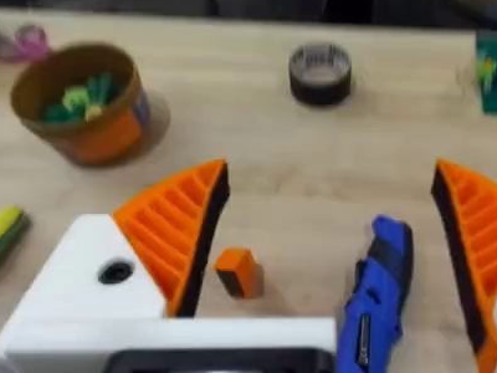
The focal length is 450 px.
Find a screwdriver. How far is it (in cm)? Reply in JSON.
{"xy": [377, 287], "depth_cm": 43.4}
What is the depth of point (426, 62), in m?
0.672
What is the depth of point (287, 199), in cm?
53.7
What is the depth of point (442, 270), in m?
0.484
